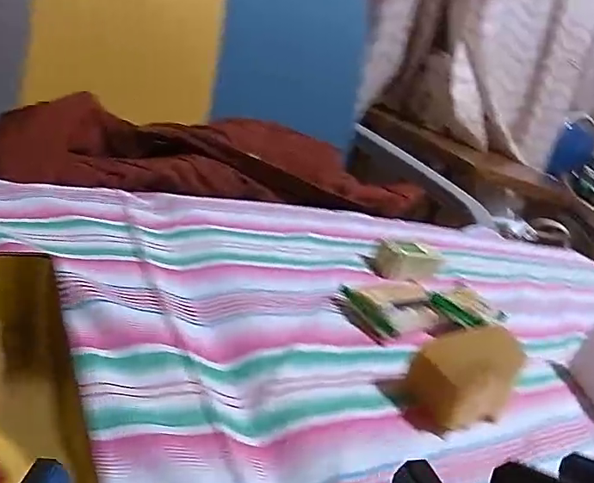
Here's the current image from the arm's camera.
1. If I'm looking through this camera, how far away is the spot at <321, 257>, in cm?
50.1 centimeters
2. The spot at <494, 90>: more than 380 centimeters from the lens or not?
No
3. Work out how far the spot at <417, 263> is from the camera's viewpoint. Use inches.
20.4 inches
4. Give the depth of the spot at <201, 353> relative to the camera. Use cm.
31.9 centimeters
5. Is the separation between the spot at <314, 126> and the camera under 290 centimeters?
Yes
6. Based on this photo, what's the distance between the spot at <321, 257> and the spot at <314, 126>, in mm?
748 millimeters
